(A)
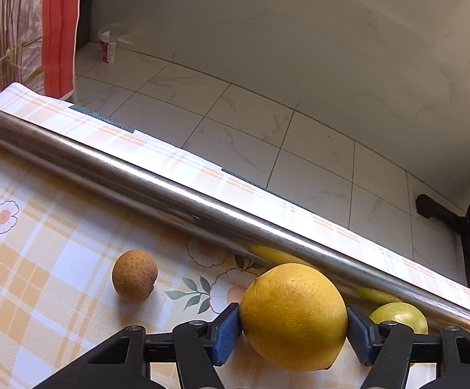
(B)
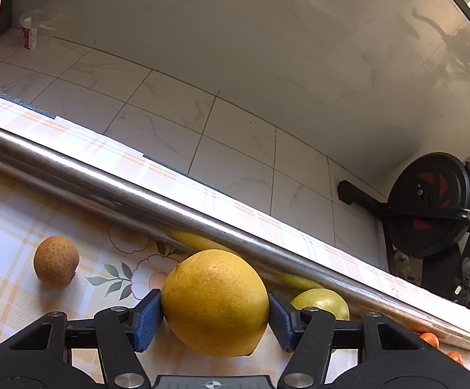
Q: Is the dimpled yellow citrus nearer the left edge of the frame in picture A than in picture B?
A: No
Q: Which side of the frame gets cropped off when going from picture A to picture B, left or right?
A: Left
